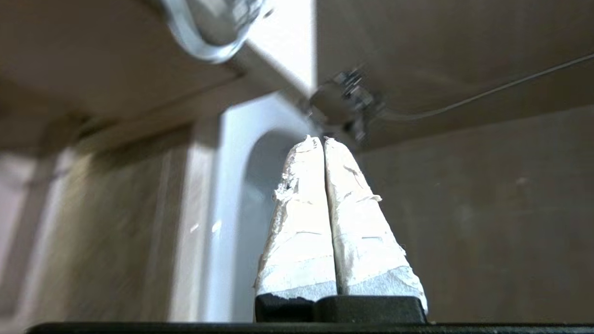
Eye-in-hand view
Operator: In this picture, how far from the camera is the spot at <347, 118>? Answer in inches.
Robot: 36.4in
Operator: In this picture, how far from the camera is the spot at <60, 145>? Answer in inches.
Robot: 22.0in
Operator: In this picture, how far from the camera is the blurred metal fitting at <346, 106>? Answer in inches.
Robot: 35.0in
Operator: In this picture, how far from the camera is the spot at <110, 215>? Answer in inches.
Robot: 24.7in
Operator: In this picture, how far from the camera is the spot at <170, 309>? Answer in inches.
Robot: 18.7in
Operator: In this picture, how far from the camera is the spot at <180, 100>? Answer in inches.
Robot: 18.6in
